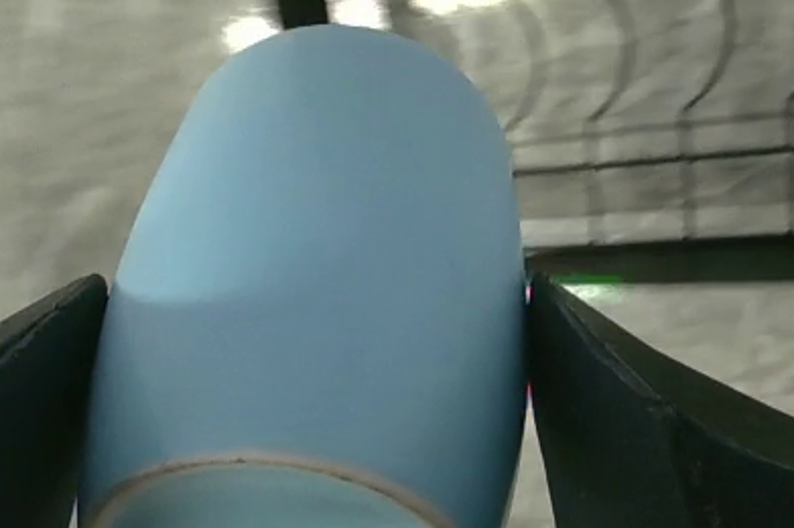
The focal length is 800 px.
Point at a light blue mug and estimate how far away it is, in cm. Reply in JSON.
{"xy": [307, 419], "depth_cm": 10.2}
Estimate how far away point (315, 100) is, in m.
0.15
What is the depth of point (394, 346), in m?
0.11
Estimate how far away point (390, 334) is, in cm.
11.3
